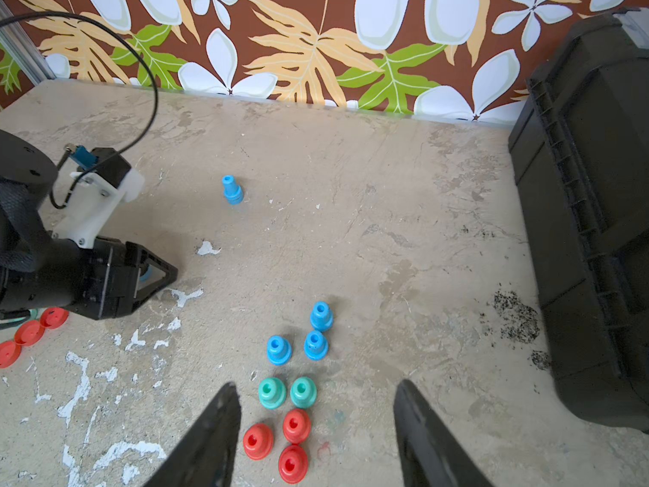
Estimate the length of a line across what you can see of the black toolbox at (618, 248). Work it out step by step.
Actual size: about 39.0 cm
Opposite edges: (618, 15), (618, 426)
Size in the image = 426 - 15 = 411 px
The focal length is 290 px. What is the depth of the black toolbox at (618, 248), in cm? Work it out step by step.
Depth = focal length * actual size / size in the image = 290 * 39.0 / 411 = 27.5 cm
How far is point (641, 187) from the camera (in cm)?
22.8
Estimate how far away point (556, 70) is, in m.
0.367
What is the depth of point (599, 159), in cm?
27.5
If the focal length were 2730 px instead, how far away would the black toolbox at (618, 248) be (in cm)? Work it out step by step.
Depth = focal length * actual size / size in the image = 2730 * 39.0 / 411 = 259.1 cm
